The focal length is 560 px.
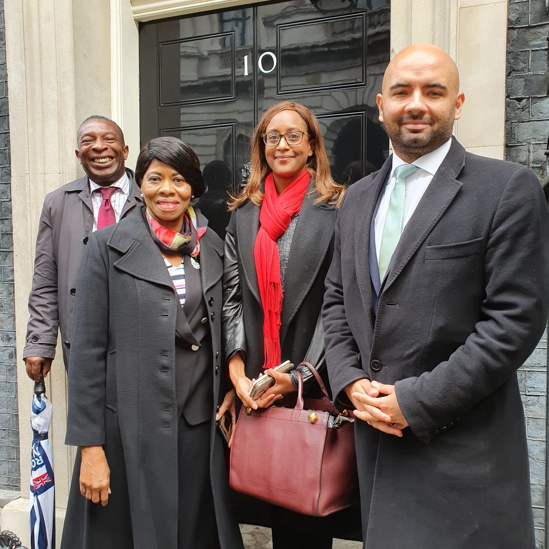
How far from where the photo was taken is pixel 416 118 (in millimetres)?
1768

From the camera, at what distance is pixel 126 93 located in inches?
153

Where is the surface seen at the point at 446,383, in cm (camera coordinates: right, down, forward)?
(49, 31, 160)

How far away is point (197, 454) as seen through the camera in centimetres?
242

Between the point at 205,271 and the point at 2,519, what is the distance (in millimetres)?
2704

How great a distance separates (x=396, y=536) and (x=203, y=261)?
132 centimetres

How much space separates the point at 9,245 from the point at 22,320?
1.79ft

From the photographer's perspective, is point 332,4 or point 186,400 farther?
point 332,4

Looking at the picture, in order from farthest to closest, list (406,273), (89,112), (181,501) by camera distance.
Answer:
(89,112)
(181,501)
(406,273)

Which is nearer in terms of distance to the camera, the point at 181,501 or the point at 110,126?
the point at 181,501

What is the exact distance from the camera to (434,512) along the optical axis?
1.69 meters

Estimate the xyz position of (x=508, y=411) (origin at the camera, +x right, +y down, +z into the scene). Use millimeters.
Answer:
(709, 416, 1699)

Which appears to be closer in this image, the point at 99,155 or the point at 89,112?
the point at 99,155

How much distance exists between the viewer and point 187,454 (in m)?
2.39

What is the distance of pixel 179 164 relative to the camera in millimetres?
2355

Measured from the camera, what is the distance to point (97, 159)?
10.4ft

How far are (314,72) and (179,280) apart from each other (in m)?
1.86

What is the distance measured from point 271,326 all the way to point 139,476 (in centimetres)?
82

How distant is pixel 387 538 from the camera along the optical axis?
174 cm

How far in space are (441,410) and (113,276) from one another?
140 cm

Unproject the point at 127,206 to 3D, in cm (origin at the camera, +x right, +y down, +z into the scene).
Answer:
(-82, -38, 310)

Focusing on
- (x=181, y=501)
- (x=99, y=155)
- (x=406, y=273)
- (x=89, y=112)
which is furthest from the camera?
(x=89, y=112)

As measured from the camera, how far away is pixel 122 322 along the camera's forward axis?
7.59 feet
